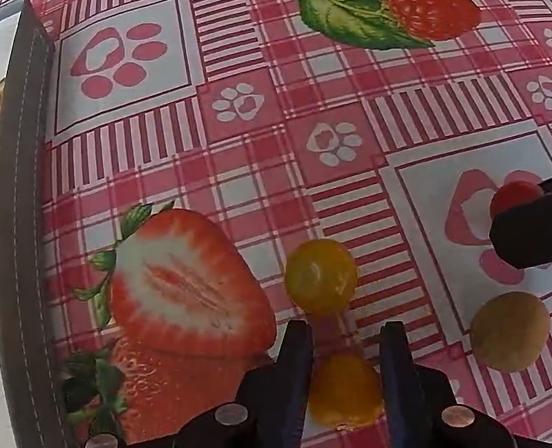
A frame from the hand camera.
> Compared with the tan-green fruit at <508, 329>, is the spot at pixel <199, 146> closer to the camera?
No.
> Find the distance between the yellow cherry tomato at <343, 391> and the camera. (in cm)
Roughly 11.0 cm.
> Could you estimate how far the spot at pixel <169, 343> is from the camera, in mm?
Roughly 130 mm.
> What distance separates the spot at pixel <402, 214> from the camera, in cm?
Roughly 13.7 cm.
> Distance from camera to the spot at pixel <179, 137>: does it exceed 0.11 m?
Yes.
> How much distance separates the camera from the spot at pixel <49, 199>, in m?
Roughly 0.153 m.
